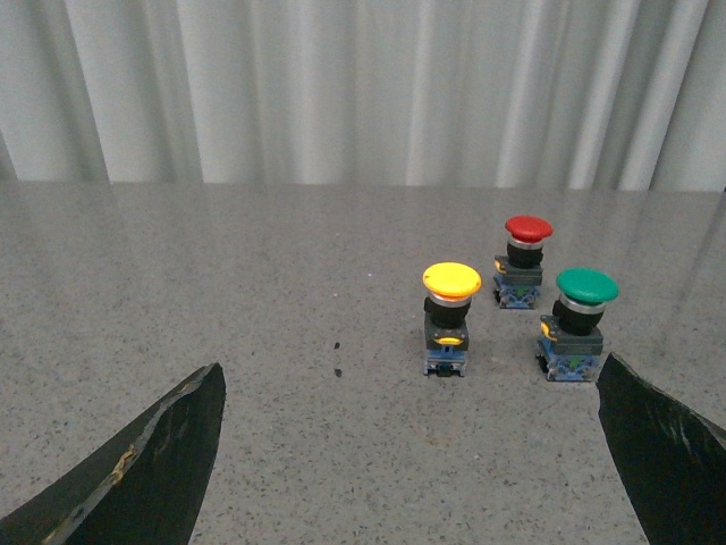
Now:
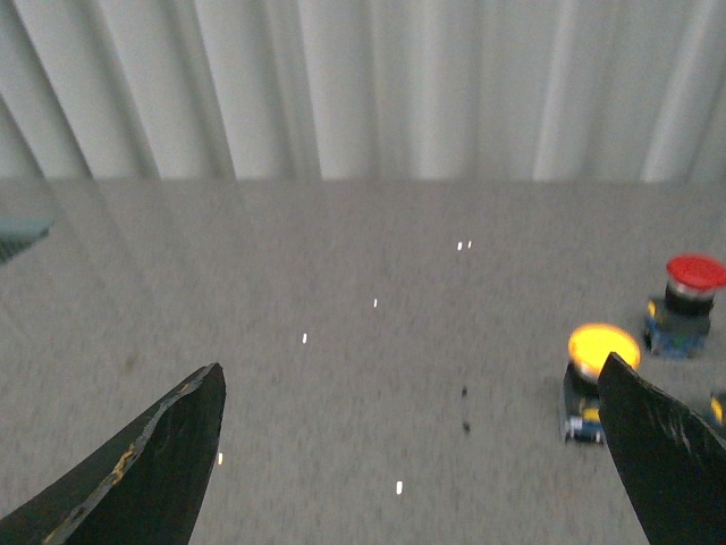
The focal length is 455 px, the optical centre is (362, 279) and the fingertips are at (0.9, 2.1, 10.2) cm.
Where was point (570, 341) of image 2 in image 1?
[425, 275]
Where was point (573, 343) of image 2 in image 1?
[427, 276]
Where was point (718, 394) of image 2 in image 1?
[545, 318]
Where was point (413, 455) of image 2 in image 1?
[285, 398]
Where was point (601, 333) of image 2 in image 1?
[451, 265]
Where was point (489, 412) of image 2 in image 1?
[360, 359]
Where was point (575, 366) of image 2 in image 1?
[430, 297]
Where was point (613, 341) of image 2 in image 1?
[461, 272]
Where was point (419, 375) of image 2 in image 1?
[293, 335]
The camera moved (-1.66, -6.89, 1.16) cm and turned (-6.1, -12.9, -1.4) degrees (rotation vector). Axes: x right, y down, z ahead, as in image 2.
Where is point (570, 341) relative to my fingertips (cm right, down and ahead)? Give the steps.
In image 1: (425, 275)
Lens distortion: small
Corrected for the turn = (425, 275) rotated by (6.1, 12.9, 1.4) degrees = (536, 227)
Shift in y = 227 - 341 = -114 px
Pixels from centre = 227 - 279 = -52 px
Depth = (focal length · move down - pixels from centre · move ahead) / shift = (455 · (-6.89) - (-52) · 1.16) / (-114) = (-3134.95 - (-60.32)) / (-114) = -3074.63 / (-114) = 27.0 cm
Right of the camera = (x - centre x) · depth / focal length = (570 - 362) · 27.0 / 455 = 12.3 cm
Down from the camera = (y - centre y) · depth / focal length = (341 - 279) · 27.0 / 455 = 3.7 cm
Offset = (right, down, depth) - fingertips = (12.3, 3.7, 27.0) - (0.9, 2.1, 10.2) = (11.4, 1.6, 16.8) cm
Would closing now pinch that exact spot? no
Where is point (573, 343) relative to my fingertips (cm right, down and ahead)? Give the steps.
In image 1: (427, 276)
Lens distortion: small
Corrected for the turn = (427, 276) rotated by (6.1, 12.9, 1.4) degrees = (538, 228)
Shift in y = 228 - 343 = -115 px
Pixels from centre = 228 - 279 = -51 px
Depth = (focal length · move down - pixels from centre · move ahead) / shift = (455 · (-6.89) - (-51) · 1.16) / (-115) = (-3134.95 - (-59.16)) / (-115) = -3075.79 / (-115) = 26.7 cm
Right of the camera = (x - centre x) · depth / focal length = (573 - 362) · 26.7 / 455 = 12.4 cm
Down from the camera = (y - centre y) · depth / focal length = (343 - 279) · 26.7 / 455 = 3.8 cm
Offset = (right, down, depth) - fingertips = (12.4, 3.8, 26.7) - (0.9, 2.1, 10.2) = (11.5, 1.7, 16.5) cm
Would closing now pinch that exact spot? no
